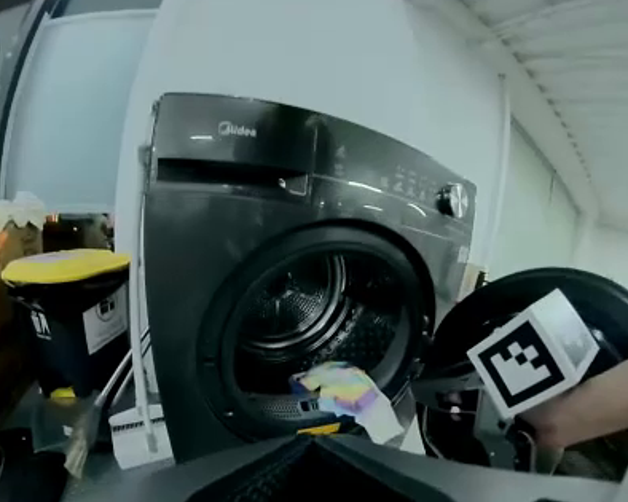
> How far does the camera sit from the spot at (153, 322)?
roughly 27.8 cm
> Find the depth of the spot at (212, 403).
roughly 31.7 cm
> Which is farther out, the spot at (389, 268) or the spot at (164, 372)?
the spot at (389, 268)
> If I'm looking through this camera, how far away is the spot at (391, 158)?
roughly 37.4 cm
